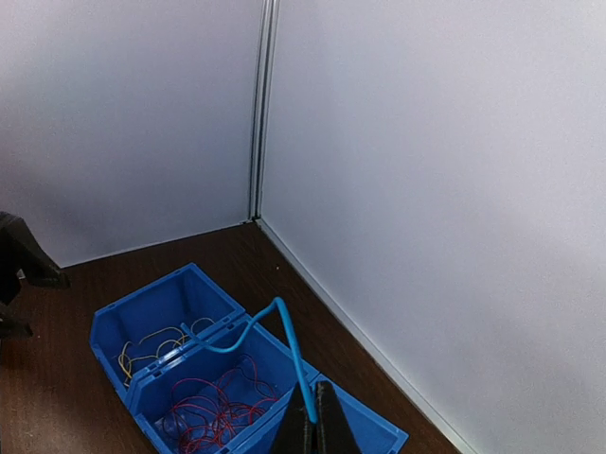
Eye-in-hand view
From where the picture was taken, the point at (x=65, y=134) is about 54 centimetres away.
From the look of it, the point at (x=544, y=235) is 30 centimetres from the camera.
Of the pair the point at (x=136, y=251) and the point at (x=466, y=229), the one farther out is the point at (x=136, y=251).
Seen from the camera, the point at (x=205, y=44) lies at a depth of 62 centimetres.
